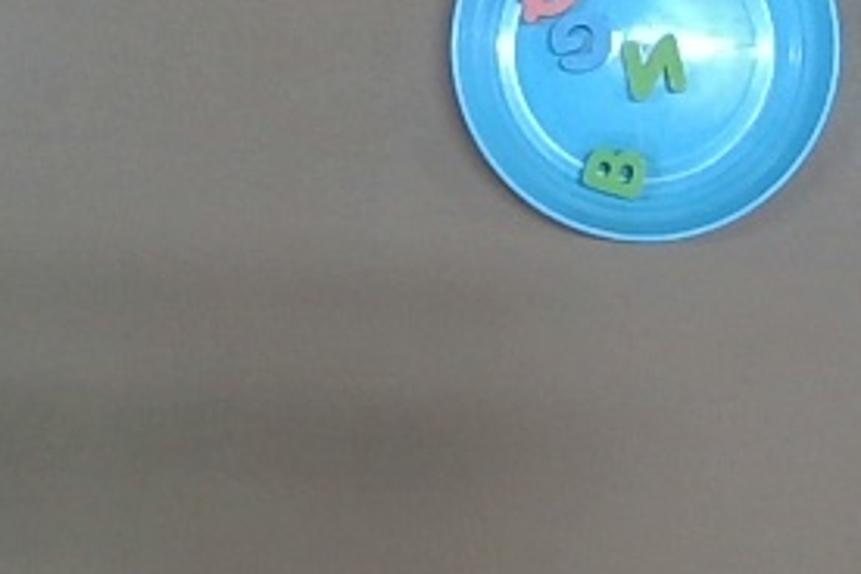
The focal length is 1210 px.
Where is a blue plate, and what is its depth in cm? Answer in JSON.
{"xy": [647, 14], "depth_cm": 63.2}
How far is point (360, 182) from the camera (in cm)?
64.0
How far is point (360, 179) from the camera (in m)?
0.640
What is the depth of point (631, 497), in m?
0.641
